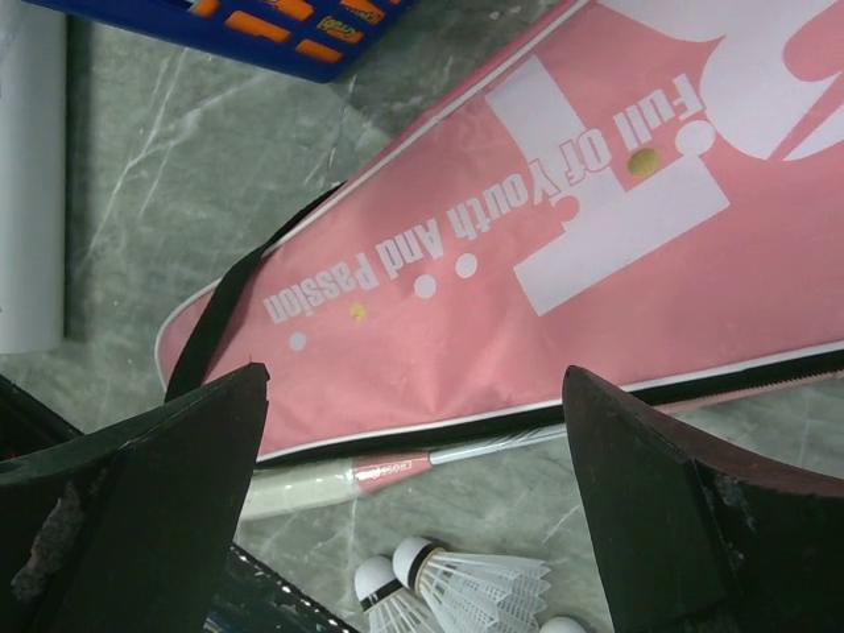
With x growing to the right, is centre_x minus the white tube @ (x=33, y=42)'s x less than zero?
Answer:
No.
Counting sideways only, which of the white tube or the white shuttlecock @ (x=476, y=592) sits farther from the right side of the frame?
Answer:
The white tube.
